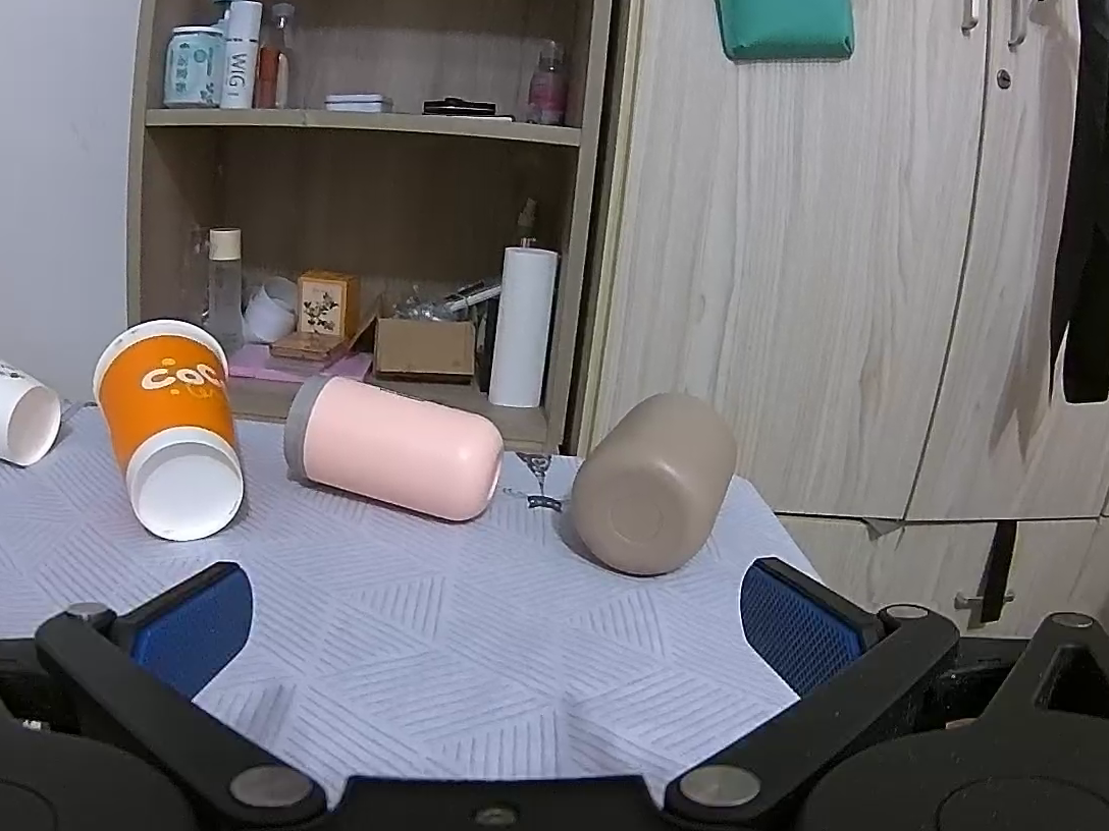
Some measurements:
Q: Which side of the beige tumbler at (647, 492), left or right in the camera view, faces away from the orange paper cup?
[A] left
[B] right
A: [B]
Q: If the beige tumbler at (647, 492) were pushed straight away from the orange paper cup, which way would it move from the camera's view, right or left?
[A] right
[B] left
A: [A]
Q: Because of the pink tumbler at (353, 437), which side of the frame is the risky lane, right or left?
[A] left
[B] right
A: [A]
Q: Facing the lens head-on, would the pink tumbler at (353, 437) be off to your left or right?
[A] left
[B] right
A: [B]
